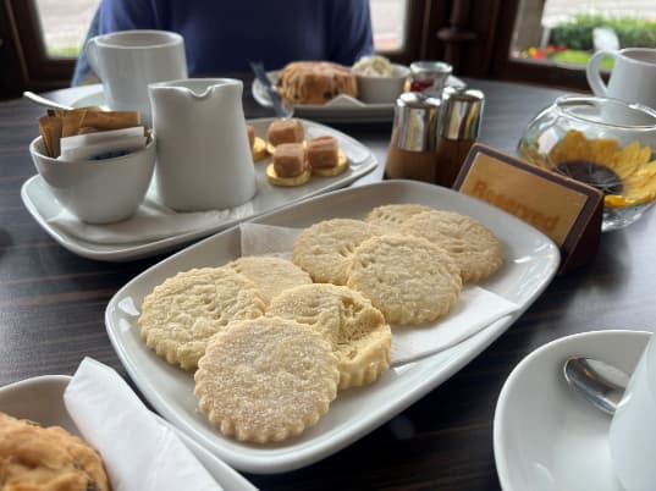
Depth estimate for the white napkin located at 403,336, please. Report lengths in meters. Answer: 0.45
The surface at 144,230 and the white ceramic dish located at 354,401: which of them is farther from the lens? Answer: surface at 144,230
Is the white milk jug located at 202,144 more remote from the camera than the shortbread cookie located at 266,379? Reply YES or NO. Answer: YES
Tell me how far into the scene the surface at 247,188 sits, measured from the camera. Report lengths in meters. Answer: 0.58
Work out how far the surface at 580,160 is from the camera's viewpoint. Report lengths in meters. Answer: 0.55
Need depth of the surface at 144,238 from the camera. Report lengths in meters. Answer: 0.52
